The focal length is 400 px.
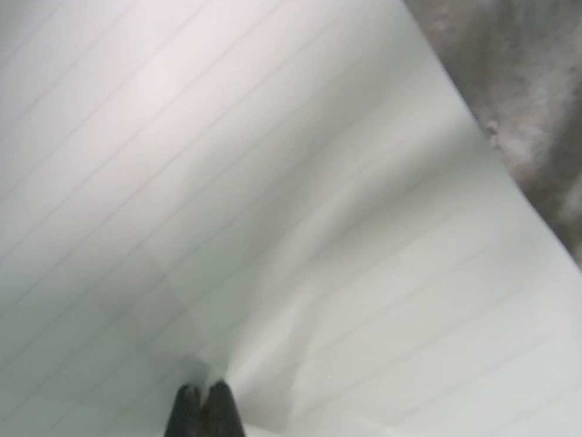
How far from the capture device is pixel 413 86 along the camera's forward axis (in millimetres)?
80

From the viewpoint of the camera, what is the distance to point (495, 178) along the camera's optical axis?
0.293ft

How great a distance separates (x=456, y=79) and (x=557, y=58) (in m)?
0.019

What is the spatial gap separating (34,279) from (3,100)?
0.116ft

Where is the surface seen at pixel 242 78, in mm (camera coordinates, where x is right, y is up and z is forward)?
(-9, 24, 72)

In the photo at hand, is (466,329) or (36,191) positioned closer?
(36,191)

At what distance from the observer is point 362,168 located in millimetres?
83

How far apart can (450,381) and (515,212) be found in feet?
0.122

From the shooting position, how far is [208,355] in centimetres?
8.9

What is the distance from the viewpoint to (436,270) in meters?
0.093

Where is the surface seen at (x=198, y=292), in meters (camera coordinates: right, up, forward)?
(-0.020, -0.015, 0.084)

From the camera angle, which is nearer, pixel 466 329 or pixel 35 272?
pixel 35 272

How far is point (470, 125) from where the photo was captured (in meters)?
0.085

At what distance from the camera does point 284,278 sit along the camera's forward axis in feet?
0.286

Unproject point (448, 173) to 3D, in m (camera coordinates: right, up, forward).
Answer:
(0.030, 0.009, 0.087)

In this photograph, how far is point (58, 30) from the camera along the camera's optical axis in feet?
0.203

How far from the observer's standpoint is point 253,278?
86mm

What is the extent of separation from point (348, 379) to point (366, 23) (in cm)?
7.1

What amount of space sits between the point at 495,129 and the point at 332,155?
3.2 centimetres

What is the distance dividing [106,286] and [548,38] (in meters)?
0.097
